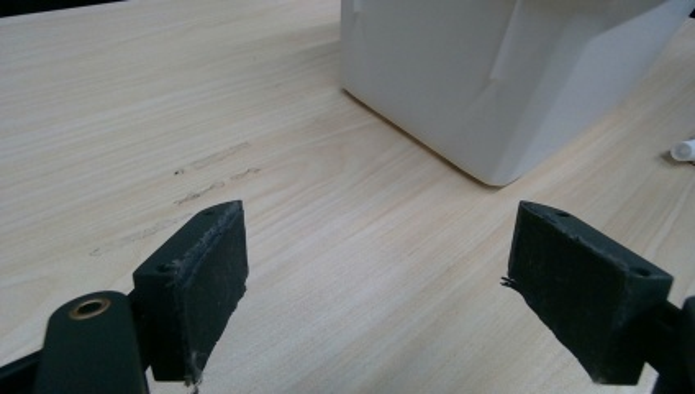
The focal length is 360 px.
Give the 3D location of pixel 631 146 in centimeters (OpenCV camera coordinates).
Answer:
(21.5, -3.8, 26.7)

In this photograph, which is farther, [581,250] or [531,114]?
[531,114]

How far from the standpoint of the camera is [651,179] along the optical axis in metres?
0.24

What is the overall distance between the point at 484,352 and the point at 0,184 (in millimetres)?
274

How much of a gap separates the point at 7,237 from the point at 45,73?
17.6 cm

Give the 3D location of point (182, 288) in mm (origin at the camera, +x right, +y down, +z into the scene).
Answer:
(-31, 17, 66)

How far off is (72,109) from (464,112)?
0.27 m

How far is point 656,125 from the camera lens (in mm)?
290

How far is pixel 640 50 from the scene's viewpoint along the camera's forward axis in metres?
0.24

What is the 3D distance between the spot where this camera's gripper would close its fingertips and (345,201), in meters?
0.10

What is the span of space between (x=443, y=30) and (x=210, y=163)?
0.521 ft

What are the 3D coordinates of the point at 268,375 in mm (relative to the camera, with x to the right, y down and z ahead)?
(-32, 72, 144)

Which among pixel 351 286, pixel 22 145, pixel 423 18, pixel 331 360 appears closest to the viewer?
pixel 331 360

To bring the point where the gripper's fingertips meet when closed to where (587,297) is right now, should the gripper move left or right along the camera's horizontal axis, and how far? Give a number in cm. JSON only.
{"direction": "right", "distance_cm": 3.9}

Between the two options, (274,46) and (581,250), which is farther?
(274,46)

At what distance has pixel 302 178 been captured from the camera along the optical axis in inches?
8.76

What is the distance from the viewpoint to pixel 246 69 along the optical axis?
30.9 cm

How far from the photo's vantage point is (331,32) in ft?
1.22

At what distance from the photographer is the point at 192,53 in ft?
1.06

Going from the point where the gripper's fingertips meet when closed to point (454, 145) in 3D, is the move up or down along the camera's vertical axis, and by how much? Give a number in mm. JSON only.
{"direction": "up", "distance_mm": 40}

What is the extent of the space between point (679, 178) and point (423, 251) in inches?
7.97

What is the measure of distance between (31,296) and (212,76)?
204 millimetres

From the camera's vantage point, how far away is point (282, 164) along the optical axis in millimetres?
229

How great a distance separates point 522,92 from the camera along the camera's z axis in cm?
17.3

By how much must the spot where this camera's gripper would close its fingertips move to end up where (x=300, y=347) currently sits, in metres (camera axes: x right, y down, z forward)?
(-0.030, 0.057, 0.039)

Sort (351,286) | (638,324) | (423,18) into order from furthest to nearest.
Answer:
(423,18)
(351,286)
(638,324)

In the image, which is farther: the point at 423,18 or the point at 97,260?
the point at 423,18
